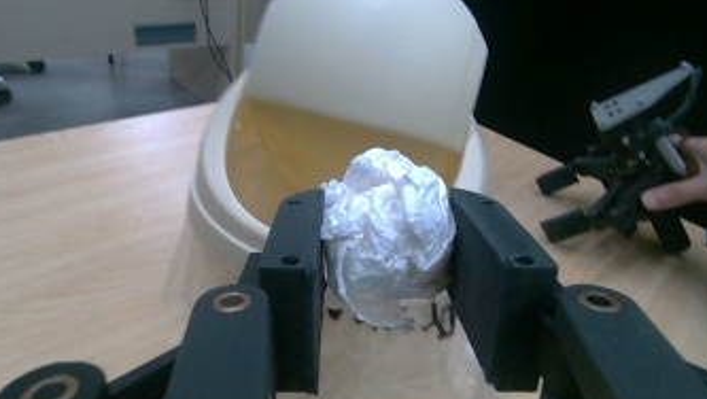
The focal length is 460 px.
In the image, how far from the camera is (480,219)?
8.7 centimetres

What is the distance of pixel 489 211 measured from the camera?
0.301 feet

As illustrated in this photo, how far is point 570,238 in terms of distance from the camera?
46.0 cm

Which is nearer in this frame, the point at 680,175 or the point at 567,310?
the point at 567,310

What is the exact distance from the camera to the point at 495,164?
1.904 ft

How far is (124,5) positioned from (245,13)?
0.44 m

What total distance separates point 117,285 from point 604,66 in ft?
2.89

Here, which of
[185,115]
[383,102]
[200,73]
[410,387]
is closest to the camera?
[383,102]

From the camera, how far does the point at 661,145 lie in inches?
15.79

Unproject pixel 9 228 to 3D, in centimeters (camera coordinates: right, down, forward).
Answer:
(-26.4, 2.2, 34.2)

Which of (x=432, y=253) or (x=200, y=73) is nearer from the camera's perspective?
(x=432, y=253)

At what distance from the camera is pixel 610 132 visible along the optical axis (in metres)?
0.42

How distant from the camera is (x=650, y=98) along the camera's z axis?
1.323ft

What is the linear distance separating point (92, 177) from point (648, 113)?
49.9 cm

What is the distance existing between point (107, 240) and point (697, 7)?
2.929 ft

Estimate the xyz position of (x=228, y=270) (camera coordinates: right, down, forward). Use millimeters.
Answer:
(-47, 27, 172)

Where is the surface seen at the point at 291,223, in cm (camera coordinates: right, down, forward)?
(-1.2, 0.5, 8.7)

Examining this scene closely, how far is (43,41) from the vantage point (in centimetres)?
131.3

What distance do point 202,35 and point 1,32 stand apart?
1.993ft

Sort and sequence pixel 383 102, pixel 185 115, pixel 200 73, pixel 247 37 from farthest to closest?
pixel 200 73 > pixel 247 37 > pixel 185 115 > pixel 383 102

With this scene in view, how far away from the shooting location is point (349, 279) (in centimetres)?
9.0

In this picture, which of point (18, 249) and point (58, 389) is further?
point (18, 249)

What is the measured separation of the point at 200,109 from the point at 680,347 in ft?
1.78
